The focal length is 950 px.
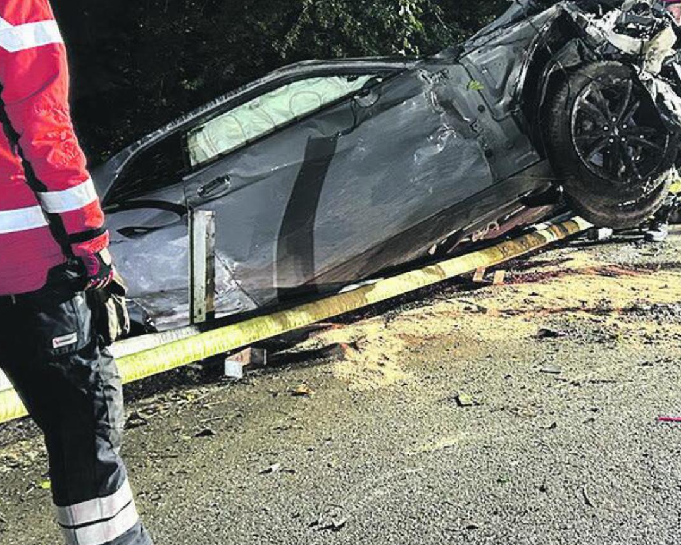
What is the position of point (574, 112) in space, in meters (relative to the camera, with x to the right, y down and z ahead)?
(1.24, -0.84, 4.95)

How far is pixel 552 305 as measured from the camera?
17.3 ft

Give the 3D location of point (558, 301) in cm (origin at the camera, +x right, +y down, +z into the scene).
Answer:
(123, 16, 532)

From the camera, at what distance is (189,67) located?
9433mm

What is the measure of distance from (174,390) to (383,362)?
0.96m

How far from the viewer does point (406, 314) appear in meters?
5.21

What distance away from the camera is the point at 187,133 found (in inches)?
193

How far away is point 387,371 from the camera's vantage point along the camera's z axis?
4.34m

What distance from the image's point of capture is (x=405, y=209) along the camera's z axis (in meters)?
4.47

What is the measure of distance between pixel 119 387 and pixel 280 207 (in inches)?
68.9

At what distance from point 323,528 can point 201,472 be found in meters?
0.64

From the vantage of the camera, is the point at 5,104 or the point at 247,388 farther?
the point at 247,388

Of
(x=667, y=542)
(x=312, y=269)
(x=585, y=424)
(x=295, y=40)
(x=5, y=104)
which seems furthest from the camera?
(x=295, y=40)

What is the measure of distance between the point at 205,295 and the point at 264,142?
0.77m

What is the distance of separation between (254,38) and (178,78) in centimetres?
90

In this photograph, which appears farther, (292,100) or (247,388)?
(292,100)

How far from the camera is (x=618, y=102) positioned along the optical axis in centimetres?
514

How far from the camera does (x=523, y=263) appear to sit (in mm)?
6268

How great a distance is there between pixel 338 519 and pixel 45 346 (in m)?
1.10

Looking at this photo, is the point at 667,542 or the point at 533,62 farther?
the point at 533,62

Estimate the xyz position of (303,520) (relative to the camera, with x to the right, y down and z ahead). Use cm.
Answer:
(-11, 77, 299)

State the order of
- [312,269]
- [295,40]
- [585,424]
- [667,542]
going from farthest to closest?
1. [295,40]
2. [312,269]
3. [585,424]
4. [667,542]

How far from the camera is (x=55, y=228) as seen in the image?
236 cm
